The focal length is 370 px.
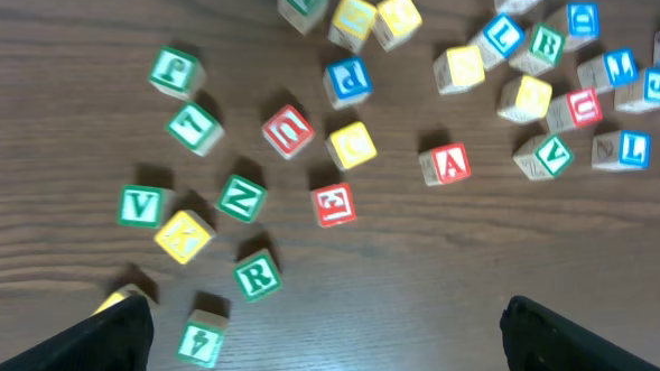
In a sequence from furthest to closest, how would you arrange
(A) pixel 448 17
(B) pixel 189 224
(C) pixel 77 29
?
(A) pixel 448 17 > (C) pixel 77 29 > (B) pixel 189 224

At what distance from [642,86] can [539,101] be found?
0.107 metres

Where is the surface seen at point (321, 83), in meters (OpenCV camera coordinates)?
(-0.008, -0.091, 0.325)

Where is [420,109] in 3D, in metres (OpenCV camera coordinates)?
(0.083, -0.070, 0.337)

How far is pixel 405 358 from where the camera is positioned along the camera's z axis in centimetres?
32.3

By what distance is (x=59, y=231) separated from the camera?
28.8 cm

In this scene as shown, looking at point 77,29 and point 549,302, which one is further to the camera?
point 549,302

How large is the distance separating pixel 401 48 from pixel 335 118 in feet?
0.298

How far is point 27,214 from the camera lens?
285 mm

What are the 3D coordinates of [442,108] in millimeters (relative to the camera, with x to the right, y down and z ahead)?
(103, -72, 339)

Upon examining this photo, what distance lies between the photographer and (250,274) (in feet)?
0.913

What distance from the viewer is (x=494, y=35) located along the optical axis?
318mm

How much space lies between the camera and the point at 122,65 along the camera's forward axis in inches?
11.86

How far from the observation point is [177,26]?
0.309 metres

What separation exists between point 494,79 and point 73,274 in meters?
0.408

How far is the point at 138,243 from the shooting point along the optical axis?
29.6cm

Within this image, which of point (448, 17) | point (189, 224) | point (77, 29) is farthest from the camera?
point (448, 17)

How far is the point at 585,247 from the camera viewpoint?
0.353 metres

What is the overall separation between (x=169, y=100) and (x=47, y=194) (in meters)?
0.123

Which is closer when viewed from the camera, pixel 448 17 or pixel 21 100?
pixel 21 100

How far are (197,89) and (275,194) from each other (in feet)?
0.360

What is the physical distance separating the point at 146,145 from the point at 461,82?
271mm
